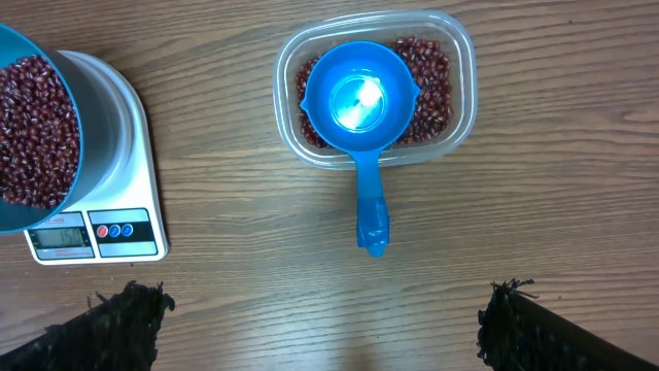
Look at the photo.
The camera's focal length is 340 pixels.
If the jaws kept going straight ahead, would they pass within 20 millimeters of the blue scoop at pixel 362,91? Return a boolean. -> False
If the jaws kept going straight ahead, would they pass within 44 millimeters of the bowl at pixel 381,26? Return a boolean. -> False
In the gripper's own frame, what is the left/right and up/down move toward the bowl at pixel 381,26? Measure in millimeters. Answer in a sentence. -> The alignment correction needed for the bowl at pixel 381,26 in the gripper's frame is 42 millimeters right and 75 millimeters up.
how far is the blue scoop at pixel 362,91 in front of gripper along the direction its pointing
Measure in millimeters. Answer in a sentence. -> The along-axis distance from the fingertips to the blue scoop at pixel 362,91 works out to 234 millimeters.
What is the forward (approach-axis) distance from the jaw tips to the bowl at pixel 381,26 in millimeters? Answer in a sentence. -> Projected onto the approach axis, the distance from the fingertips to the bowl at pixel 381,26 comes to 218 millimeters.
